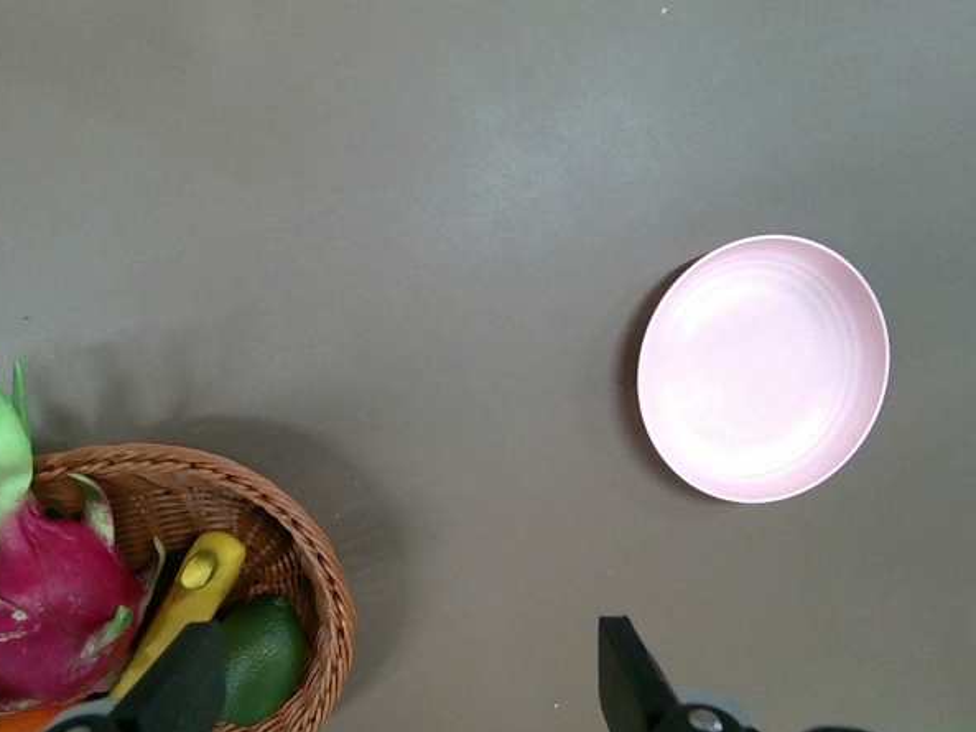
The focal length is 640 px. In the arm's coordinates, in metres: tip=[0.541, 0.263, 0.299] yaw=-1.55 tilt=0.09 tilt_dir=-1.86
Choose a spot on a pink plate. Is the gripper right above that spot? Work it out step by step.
Pink plate: pixel (766, 344)
Where the gripper would land: (397, 421)
Gap right in the image: about 0.277 m
Gap up in the image: about 0.049 m
Image right, in the arm's axes = (cos(yaw), sin(yaw)) = (cos(-1.55), sin(-1.55)) = (0.021, -1.000)
Image up, in the arm's axes = (-sin(yaw), cos(yaw)) = (1.000, 0.021)
Move = gap right * image right + gap up * image up = 0.277 * (0.021, -1.000) + 0.049 * (1.000, 0.021) = (0.055, -0.276) m
Target = tip + move = (0.541, 0.263) + (0.055, -0.276) = (0.596, -0.013) m
Distance to move = sqrt(0.055^2 + (-0.276)^2) = 0.281 m
Lined up (within 0.02 m)? 0.281 >= 0.02, so no
